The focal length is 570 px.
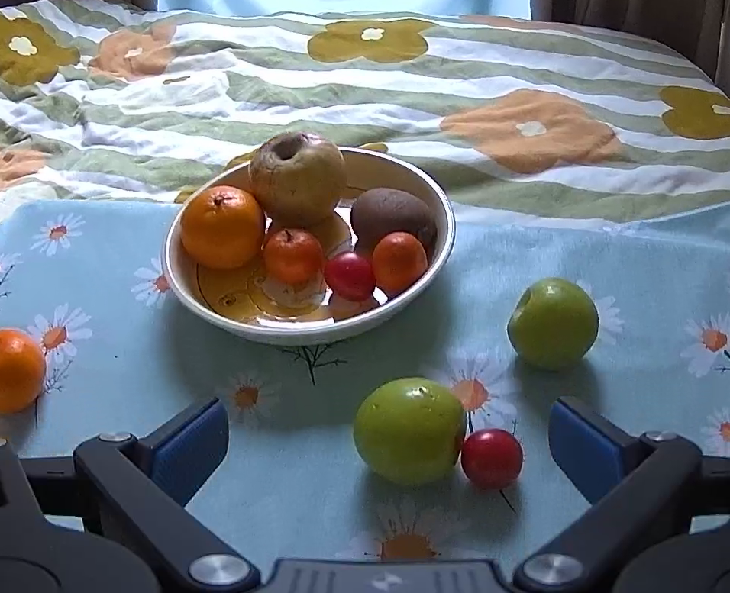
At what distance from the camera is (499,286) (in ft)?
1.239

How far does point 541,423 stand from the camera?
300mm

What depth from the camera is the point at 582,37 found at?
1130 millimetres

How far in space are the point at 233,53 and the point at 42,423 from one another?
99.4 cm

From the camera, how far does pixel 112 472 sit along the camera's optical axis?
0.081 meters

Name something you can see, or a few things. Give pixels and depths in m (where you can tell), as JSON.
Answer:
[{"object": "white bowl", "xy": [256, 324]}, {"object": "small red fruit", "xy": [492, 458], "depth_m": 0.262}, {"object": "flowered duvet", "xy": [454, 76], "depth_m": 1.004}, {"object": "loose orange", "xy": [5, 370], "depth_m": 0.298}, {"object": "light-blue daisy cloth", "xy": [683, 290], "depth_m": 0.361}]

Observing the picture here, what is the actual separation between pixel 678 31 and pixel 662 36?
0.048 metres

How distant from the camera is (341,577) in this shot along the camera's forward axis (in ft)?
0.192

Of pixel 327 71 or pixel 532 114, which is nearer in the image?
pixel 532 114

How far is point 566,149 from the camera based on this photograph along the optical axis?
2.639 ft

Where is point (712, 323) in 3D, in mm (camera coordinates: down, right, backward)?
(21, 236, -337)

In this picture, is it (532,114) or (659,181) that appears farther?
(532,114)

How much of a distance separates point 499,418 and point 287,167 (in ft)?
0.703

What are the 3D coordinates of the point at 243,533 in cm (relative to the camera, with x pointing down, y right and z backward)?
(12.0, -6.2, -26.4)

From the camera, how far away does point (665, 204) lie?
0.693 m

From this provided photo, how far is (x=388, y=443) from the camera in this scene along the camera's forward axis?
25.8cm

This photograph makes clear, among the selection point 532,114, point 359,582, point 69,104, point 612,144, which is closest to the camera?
point 359,582

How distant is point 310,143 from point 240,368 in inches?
6.39
